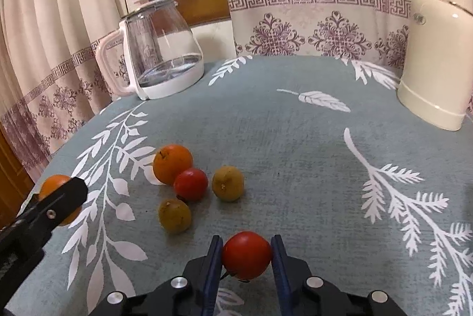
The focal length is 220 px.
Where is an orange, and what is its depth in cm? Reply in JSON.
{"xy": [171, 159], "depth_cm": 18.3}
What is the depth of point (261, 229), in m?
0.16
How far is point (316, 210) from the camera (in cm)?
15.7
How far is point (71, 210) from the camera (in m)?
0.10
